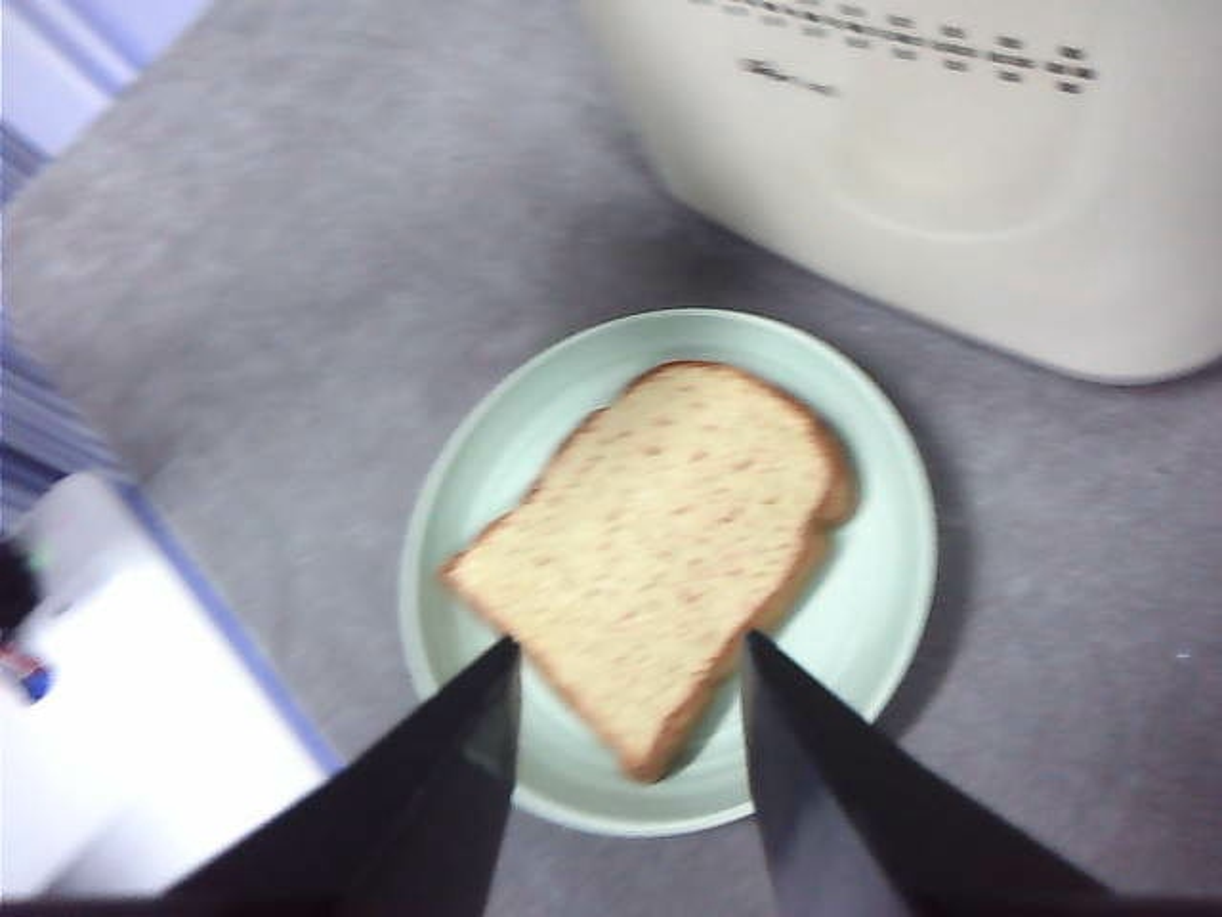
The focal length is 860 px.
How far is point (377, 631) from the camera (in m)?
0.371
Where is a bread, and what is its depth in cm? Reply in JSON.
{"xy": [669, 535], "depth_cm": 31.2}
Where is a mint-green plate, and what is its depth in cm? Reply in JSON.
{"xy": [854, 625], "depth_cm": 29.8}
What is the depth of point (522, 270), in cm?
43.3
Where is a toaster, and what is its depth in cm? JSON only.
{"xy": [999, 170], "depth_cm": 22.9}
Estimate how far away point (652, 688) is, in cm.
29.1
